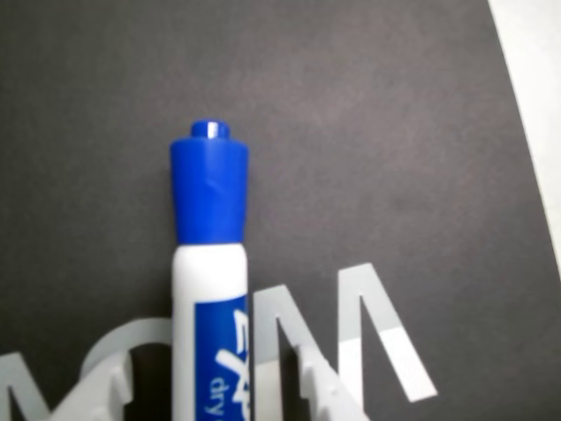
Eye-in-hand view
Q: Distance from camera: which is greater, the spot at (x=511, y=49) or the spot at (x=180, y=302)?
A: the spot at (x=511, y=49)
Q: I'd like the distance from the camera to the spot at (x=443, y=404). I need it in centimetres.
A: 8.5 cm
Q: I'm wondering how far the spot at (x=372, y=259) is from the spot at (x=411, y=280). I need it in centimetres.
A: 1.2 cm
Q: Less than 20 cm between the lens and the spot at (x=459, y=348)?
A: yes
